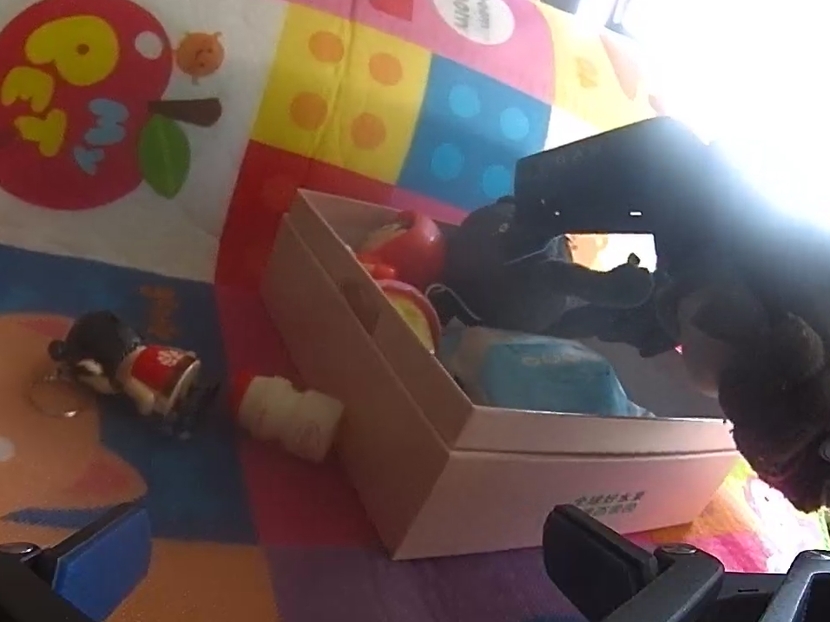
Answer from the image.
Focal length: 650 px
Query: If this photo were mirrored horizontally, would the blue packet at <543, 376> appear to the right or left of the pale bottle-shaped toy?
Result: Left.
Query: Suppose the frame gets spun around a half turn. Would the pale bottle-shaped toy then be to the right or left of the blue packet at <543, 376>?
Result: Right.
